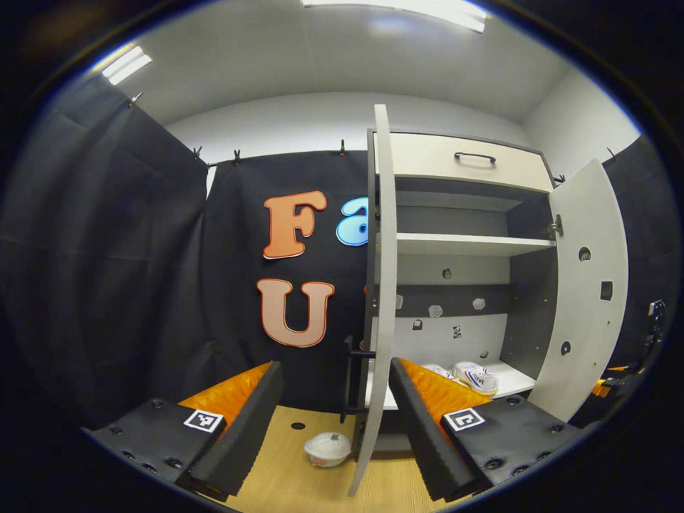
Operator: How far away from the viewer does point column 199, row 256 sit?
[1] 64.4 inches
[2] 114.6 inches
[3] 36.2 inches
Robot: [3]
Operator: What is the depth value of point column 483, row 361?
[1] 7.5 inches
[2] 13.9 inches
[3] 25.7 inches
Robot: [3]
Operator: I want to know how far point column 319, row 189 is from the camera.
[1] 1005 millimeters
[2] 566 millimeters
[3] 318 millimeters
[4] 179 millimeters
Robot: [1]
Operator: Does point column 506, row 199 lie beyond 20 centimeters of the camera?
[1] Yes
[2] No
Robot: [1]
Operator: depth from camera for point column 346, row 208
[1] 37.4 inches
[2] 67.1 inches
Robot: [1]
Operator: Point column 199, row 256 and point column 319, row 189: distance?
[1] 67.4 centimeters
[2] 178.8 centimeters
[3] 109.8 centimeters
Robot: [1]
